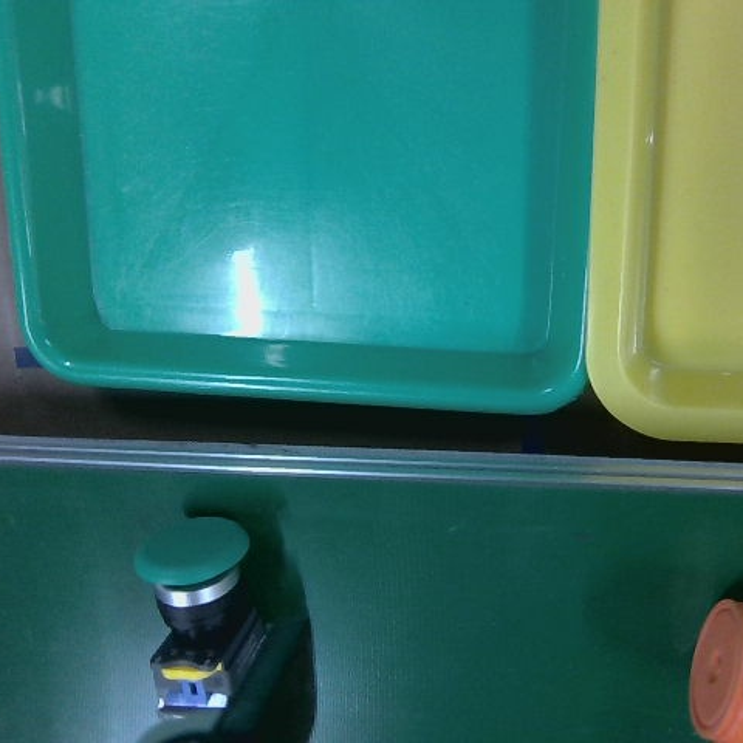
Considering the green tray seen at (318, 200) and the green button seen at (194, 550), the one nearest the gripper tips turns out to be the green button.
